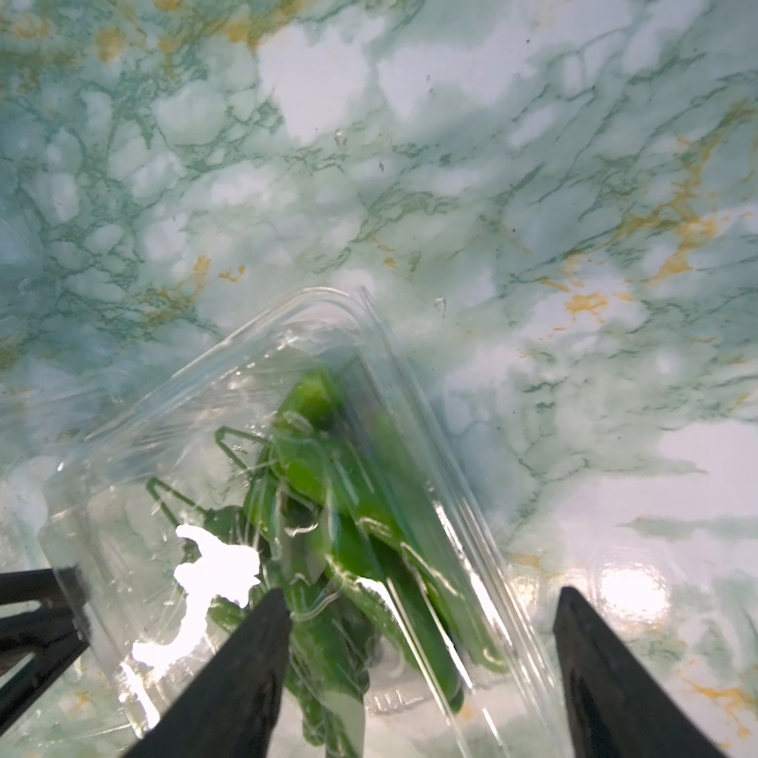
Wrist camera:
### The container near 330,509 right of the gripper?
No.

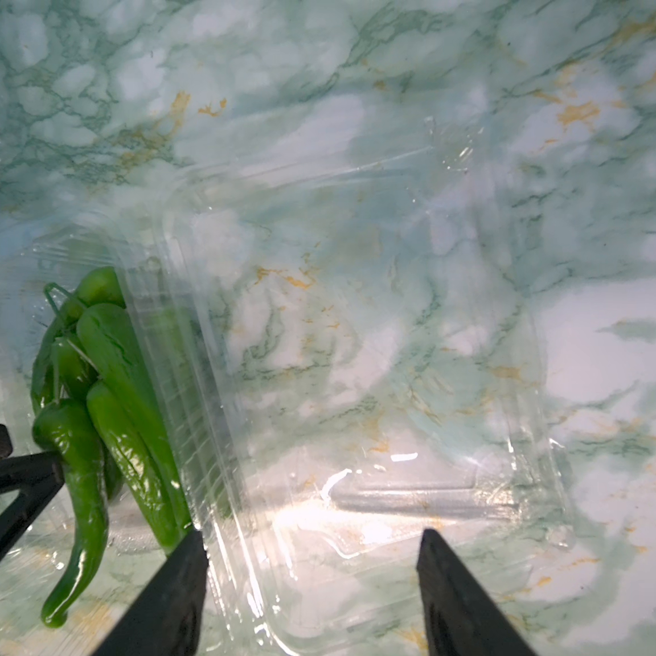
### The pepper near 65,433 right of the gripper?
No.

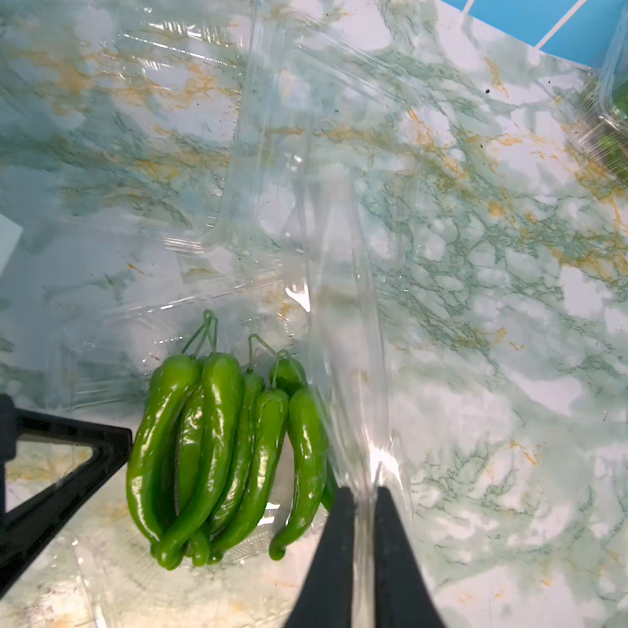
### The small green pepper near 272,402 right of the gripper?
No.

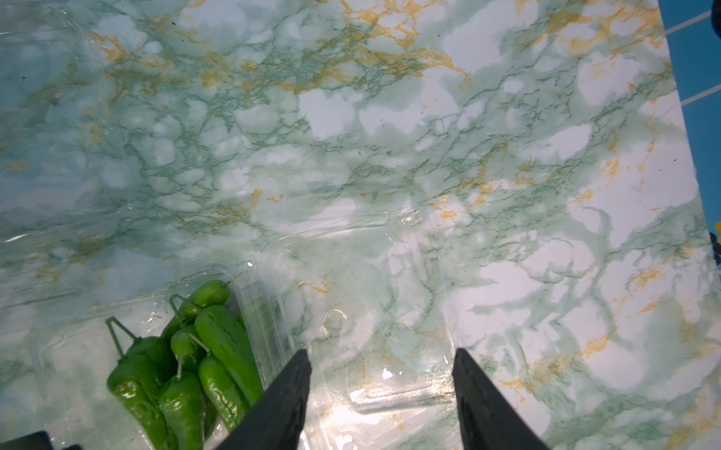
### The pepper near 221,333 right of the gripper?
No.

